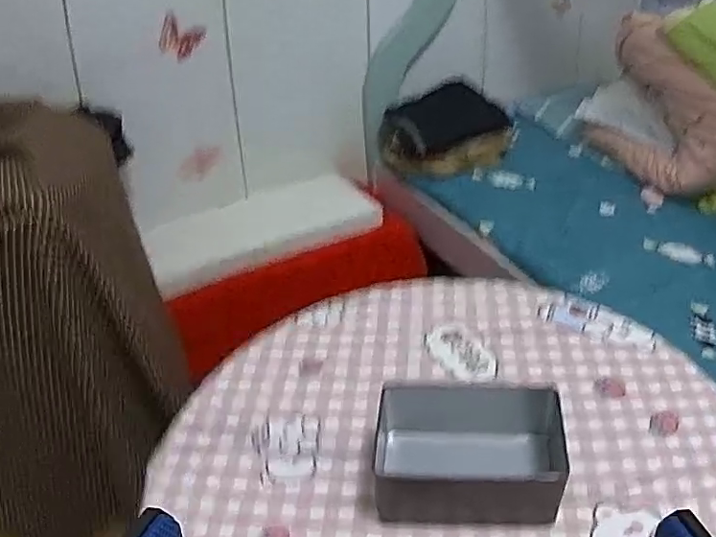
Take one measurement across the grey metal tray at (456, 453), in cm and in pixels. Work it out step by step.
Real size: about 11.3 cm
Edge pixels: (471, 385), (471, 523)
Apparent size = 523 - 385 = 138 px
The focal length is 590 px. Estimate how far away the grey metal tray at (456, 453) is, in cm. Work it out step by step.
Depth = focal length * real size / apparent size = 590 * 11.3 / 138 = 48.3 cm
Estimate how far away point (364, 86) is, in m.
1.565
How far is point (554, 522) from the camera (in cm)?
44.6
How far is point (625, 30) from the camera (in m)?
1.447
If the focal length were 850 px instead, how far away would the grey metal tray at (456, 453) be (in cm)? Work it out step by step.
Depth = focal length * real size / apparent size = 850 * 11.3 / 138 = 69.6 cm
